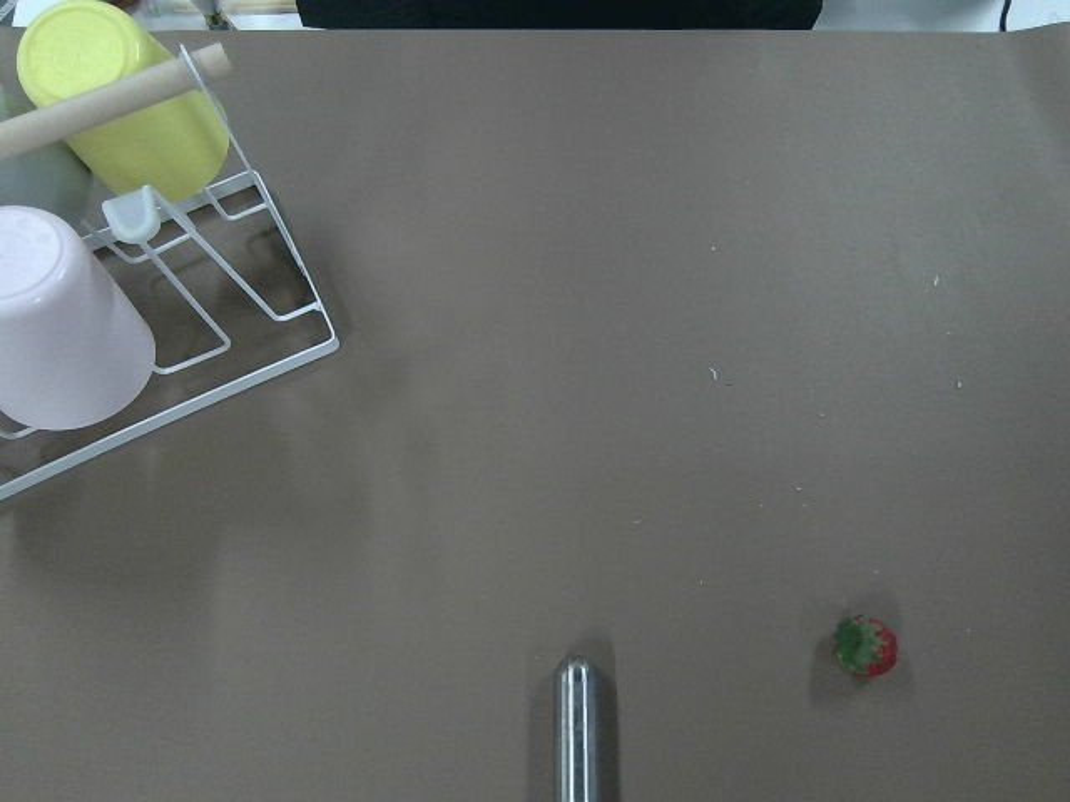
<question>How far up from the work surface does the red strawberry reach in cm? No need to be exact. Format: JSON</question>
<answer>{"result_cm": 3}</answer>
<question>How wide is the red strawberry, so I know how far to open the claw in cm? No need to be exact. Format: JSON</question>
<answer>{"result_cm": 3}</answer>
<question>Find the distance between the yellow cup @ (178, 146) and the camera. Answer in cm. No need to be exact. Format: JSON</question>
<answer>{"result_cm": 39}</answer>
